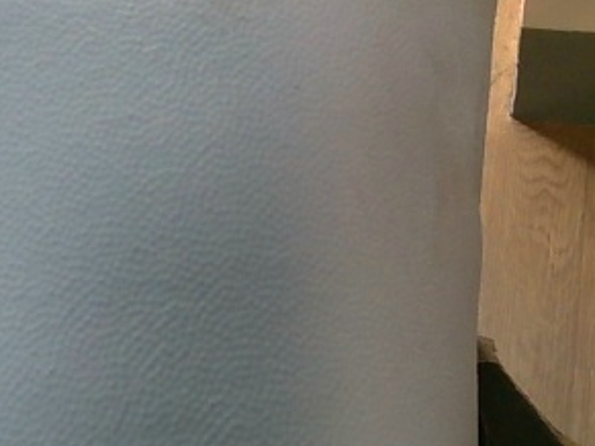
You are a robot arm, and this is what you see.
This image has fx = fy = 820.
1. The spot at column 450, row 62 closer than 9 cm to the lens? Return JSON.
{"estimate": true}
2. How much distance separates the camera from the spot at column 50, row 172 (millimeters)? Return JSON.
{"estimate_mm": 63}
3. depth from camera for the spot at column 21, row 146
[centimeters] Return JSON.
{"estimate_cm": 6.3}
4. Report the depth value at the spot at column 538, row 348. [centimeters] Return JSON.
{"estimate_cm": 58.0}
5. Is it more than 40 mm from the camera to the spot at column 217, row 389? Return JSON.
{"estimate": true}
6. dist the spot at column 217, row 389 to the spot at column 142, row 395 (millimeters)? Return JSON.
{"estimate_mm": 6}
